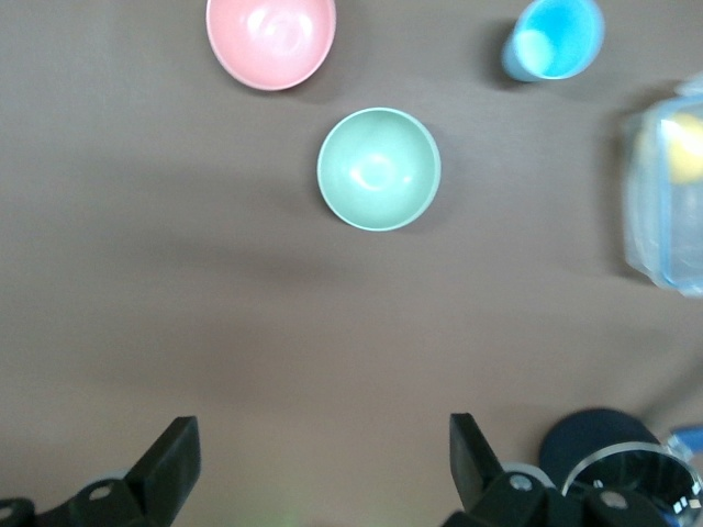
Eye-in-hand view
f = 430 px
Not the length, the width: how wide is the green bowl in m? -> 0.139
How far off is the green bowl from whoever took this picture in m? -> 0.515
